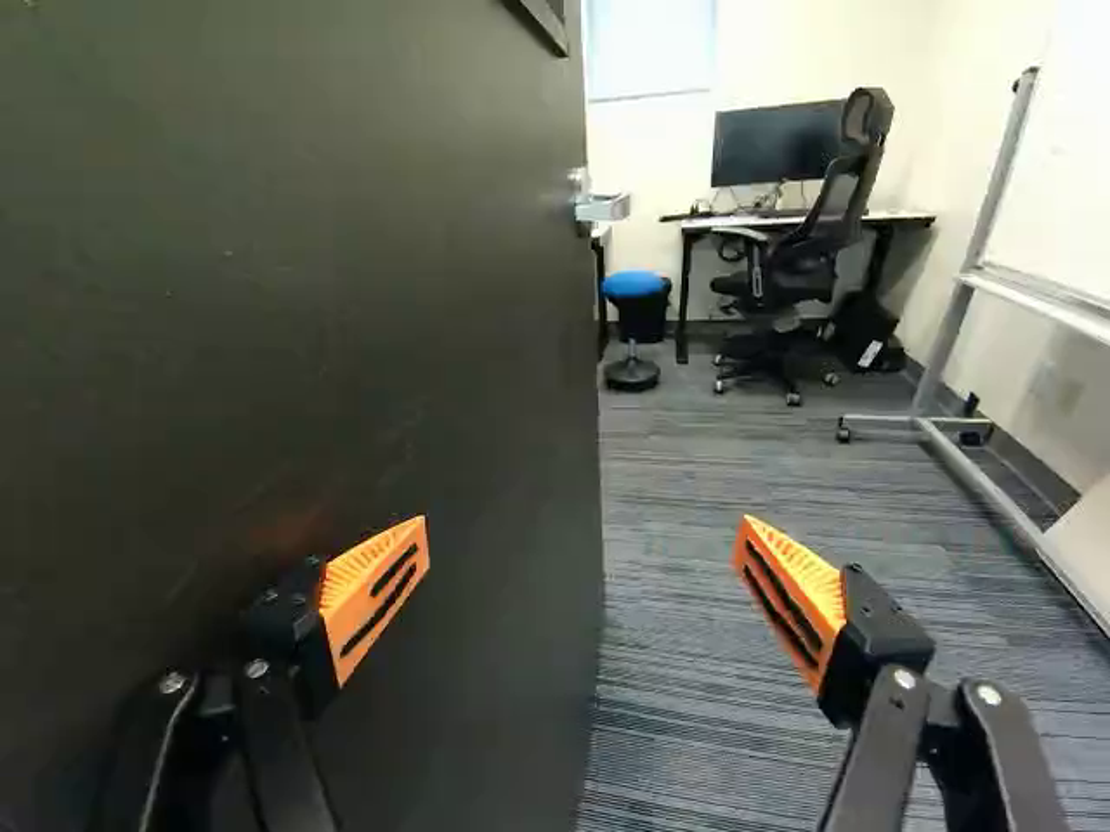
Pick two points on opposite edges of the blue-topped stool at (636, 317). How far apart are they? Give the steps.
Physical size ≈ 61.5 cm
Endpoints: (636, 271), (636, 390)
Apparent size = 390 - 271 = 119 px
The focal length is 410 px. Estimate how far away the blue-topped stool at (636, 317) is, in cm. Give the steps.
Distance = focal length × physical size / apparent size = 410 × 61.5 / 119 = 211.9 cm
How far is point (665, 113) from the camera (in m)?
2.413
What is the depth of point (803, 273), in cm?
187.4
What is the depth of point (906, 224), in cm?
206.5
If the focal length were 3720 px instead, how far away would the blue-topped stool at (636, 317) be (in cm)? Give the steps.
Distance = focal length × physical size / apparent size = 3720 × 61.5 / 119 = 1922.5 cm
